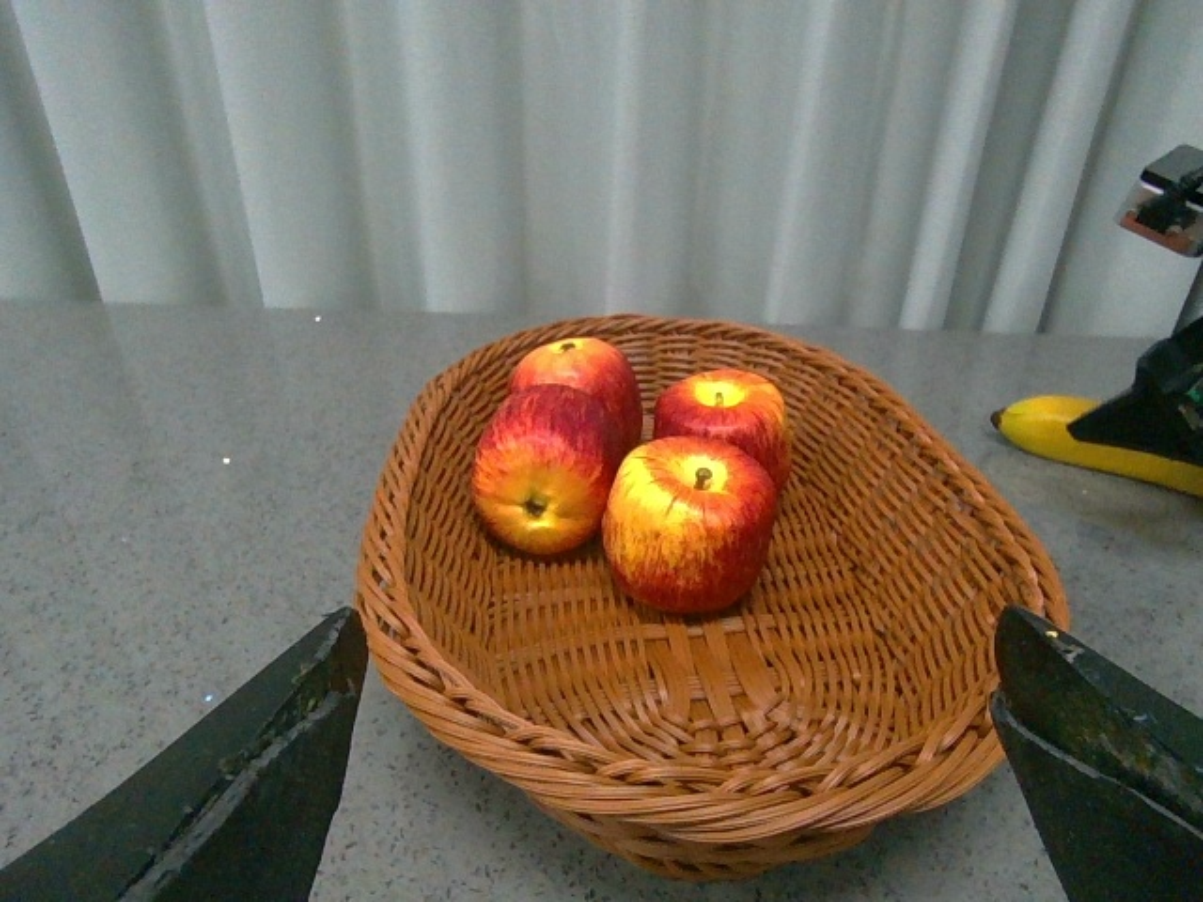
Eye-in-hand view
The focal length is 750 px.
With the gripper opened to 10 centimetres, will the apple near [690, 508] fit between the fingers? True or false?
True
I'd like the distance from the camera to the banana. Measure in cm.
45.0
